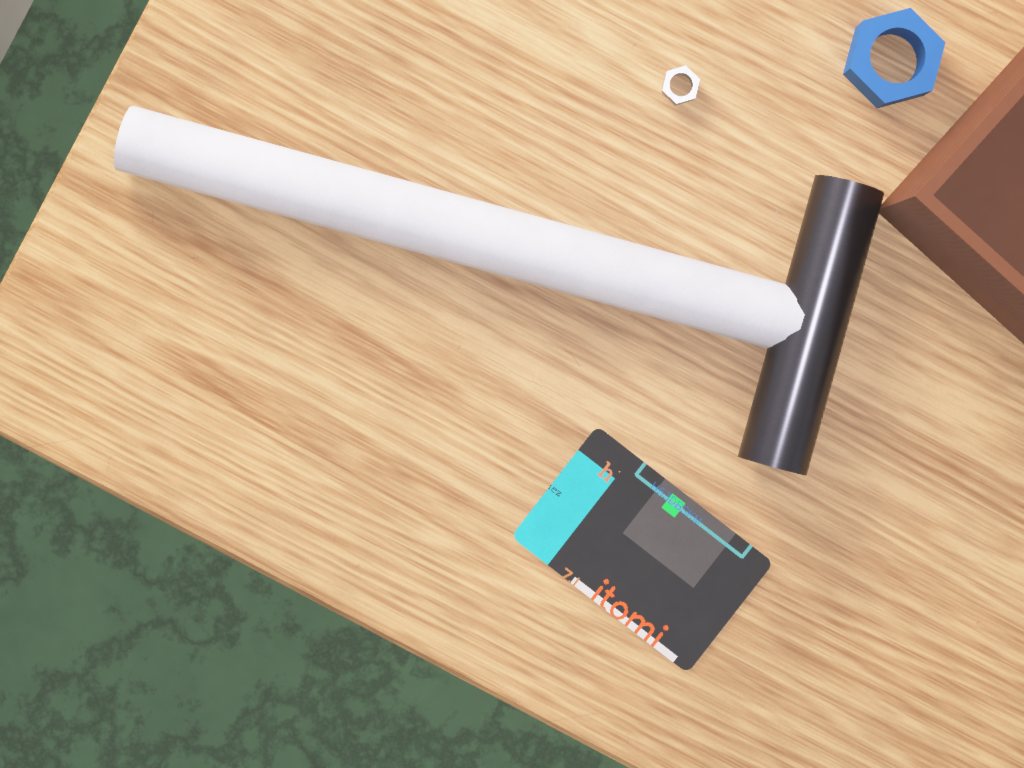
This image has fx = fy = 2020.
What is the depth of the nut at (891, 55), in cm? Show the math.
Real span ~ 3.6 cm
Edges: (860, 24), (928, 92)
Span in the image = sqrt((928 - 860)**2 + (92 - 24)**2) = 96 px
Depth = focal length * real span / span in the image = 2020 * 3.6 / 96 = 75.8 cm
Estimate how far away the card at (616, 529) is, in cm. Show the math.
Real span ~ 8.5 cm
Edges: (554, 481), (730, 617)
Span in the image = sqrt((730 - 554)**2 + (617 - 481)**2) = 222 px
Depth = focal length * real span / span in the image = 2020 * 8.5 / 222 = 77.3 cm
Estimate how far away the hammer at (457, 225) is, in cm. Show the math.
Real span ~ 28.0 cm
Edges: (119, 132), (845, 333)
Span in the image = sqrt((845 - 119)**2 + (333 - 132)**2) = 753 px
Depth = focal length * real span / span in the image = 2020 * 28.0 / 753 = 75.1 cm
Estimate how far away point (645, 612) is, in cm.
77.6
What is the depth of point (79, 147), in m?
0.774
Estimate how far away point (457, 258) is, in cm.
75.5
